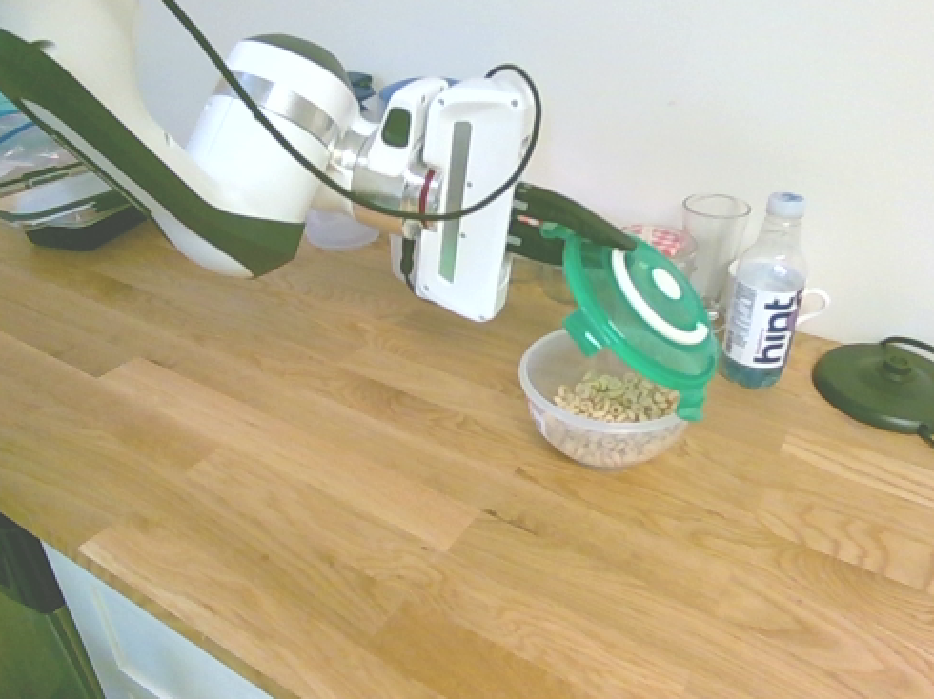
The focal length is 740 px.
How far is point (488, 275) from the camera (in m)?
0.620
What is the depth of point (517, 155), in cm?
58.7
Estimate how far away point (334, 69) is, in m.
0.548
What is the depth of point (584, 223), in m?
0.571
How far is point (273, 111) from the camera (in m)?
0.517
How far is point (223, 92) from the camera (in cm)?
52.1
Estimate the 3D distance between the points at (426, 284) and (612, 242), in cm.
17.3
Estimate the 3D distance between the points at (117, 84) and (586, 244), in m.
0.340
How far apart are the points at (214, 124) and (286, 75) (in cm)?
6.1
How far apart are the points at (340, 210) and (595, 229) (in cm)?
21.5
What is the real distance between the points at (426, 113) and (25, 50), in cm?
26.7
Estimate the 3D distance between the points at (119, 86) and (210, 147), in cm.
12.1
